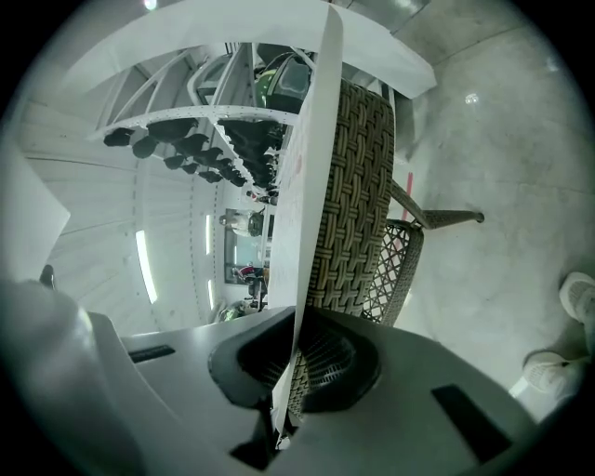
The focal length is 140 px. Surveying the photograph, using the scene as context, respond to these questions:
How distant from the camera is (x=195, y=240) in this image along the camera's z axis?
361.6cm

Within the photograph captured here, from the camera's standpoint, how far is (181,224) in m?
2.865

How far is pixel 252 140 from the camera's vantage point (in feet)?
1.750

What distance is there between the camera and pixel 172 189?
232.3 cm

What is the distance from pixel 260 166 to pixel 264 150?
32.1cm

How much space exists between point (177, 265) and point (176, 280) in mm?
366

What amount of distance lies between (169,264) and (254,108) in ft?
11.665

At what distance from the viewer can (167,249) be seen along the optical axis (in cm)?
239.5

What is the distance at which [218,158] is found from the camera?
38.79 inches

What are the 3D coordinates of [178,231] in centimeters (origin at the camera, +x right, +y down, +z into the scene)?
(-284.1, -12.1, 278.3)

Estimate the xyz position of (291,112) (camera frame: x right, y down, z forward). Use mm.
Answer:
(-22, -490, 445)

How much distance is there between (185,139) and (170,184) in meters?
2.660

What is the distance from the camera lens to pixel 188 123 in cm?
46.3

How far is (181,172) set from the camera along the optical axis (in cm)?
251.5

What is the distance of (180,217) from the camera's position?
280.1 centimetres

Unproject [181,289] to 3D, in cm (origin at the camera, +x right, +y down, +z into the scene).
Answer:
(-300.6, 139.8, 291.0)
